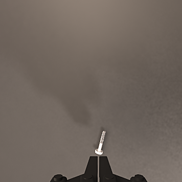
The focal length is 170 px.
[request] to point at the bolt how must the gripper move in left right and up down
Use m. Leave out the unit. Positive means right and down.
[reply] [+0.002, -0.005]
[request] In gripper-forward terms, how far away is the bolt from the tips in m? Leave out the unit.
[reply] 0.033
